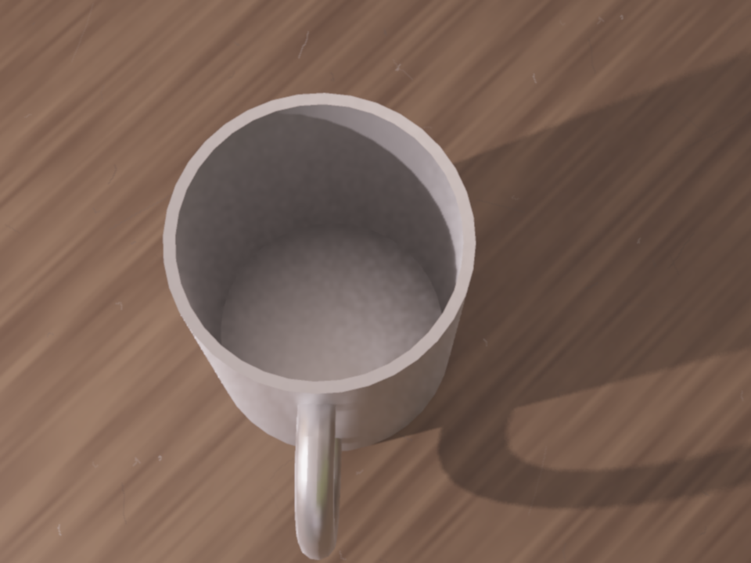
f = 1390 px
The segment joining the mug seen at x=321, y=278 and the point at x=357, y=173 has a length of six centimetres.
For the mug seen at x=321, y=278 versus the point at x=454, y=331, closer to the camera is the point at x=454, y=331.
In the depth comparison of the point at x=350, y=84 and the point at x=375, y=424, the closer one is the point at x=375, y=424.
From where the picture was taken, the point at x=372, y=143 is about thirty-eight centimetres away.
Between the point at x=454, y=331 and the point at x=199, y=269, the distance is seven centimetres.
